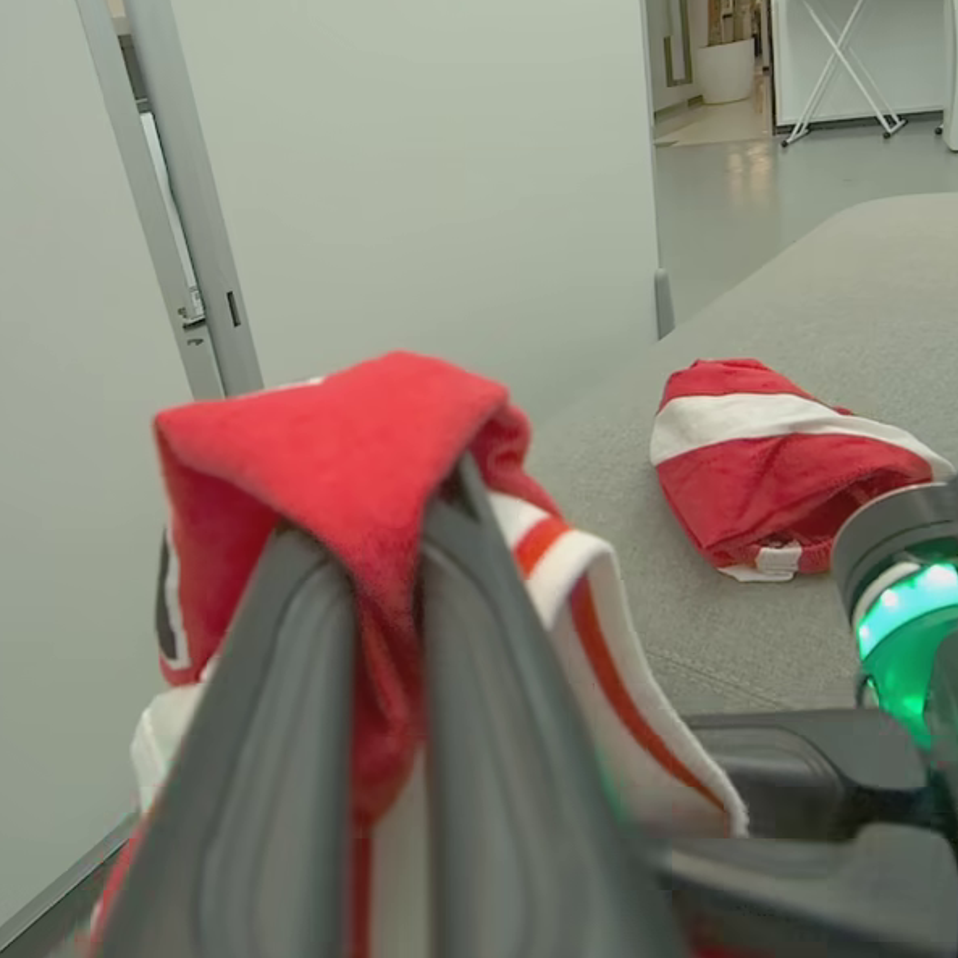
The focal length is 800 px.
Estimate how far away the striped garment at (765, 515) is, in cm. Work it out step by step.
Physical size ≈ 11.3 cm
Edge pixels: (735, 579), (820, 401)
Apparent size = sqrt((820 - 735)^2 + (579 - 401)^2) = 197 px
Distance from the camera = focal length * physical size / apparent size = 800 * 11.3 / 197 = 45.9 cm
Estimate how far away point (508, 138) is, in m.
1.064
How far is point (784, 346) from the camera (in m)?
0.698
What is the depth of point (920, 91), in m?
3.219
